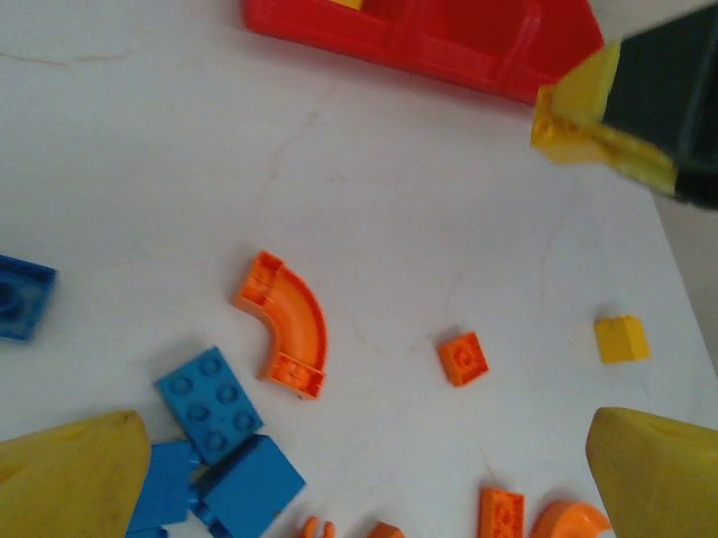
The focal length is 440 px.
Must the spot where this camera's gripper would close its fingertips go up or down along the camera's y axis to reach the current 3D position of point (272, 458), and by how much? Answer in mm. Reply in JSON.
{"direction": "down", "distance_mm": 56}

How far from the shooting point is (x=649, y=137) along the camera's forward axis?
0.182 metres

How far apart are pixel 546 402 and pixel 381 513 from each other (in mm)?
183

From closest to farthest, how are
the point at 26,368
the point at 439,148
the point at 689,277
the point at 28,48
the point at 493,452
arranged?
the point at 26,368
the point at 28,48
the point at 493,452
the point at 439,148
the point at 689,277

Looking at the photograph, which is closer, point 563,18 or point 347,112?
point 347,112

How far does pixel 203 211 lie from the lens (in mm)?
255

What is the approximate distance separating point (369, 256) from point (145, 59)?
184 mm

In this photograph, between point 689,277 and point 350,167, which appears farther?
point 689,277

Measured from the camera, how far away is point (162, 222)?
24.0 centimetres

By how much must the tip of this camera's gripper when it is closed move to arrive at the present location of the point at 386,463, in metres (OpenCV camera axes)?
(0.015, 0.087, 0.181)

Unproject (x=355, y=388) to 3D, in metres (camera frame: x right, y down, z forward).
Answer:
(-0.003, 0.075, 0.277)

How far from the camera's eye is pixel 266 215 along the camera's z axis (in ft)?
0.906

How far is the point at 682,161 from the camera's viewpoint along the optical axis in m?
0.180

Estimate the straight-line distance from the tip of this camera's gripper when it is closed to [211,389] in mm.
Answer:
144

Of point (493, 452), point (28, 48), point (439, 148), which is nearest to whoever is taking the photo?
point (28, 48)

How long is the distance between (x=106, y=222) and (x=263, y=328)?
100 millimetres

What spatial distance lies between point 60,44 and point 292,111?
5.36 inches

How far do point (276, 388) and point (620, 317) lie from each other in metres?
0.341

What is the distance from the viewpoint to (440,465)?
0.296 meters

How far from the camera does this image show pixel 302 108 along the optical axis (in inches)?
12.35

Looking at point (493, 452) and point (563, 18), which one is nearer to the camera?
point (493, 452)

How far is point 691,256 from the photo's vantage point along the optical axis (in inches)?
24.67

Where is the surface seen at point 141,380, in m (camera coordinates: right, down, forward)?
(-0.107, 0.055, 0.215)

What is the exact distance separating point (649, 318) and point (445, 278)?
31.2 cm

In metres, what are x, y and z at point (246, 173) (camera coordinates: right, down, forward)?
(-0.071, -0.060, 0.276)

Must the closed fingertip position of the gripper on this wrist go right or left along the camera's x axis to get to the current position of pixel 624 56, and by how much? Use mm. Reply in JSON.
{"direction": "right", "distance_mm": 114}

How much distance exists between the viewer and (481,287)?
0.365 m
